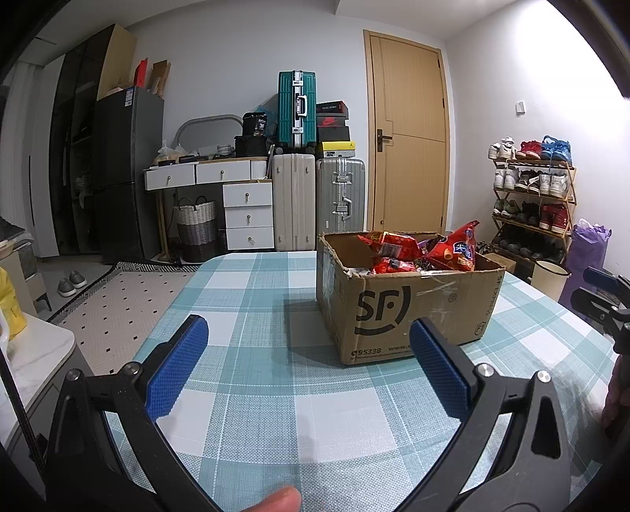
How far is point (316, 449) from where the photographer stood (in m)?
0.136

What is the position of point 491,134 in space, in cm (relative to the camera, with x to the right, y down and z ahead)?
(174.1, -111.2, 165.5)

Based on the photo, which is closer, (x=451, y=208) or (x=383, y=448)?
(x=383, y=448)

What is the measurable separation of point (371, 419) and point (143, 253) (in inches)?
75.07

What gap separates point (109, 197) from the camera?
1.315m

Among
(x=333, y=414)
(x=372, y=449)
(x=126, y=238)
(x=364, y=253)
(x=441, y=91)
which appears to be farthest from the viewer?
(x=441, y=91)

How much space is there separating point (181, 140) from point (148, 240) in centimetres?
88.4

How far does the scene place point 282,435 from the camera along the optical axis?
0.149m

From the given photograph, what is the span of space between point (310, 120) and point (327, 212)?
0.685 metres

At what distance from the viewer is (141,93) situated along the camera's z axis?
1260mm

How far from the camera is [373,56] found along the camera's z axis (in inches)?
72.16

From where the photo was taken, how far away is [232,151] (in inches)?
64.16

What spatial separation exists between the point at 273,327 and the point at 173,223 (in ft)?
5.526

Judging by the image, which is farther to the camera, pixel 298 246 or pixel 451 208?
pixel 451 208

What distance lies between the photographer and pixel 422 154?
2.253 metres

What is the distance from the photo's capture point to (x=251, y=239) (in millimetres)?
1723

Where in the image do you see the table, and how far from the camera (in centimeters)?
(276, 378), 21.3 centimeters

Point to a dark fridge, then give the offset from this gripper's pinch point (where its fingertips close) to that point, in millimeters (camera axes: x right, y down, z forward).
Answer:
(126, 173), offset (-1316, -578, 1170)

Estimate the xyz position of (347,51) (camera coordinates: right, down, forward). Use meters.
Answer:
(0.348, -1.928, 1.751)

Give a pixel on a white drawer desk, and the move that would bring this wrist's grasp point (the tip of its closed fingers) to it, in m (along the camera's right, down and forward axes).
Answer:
(221,173), offset (-0.619, -0.558, 1.407)
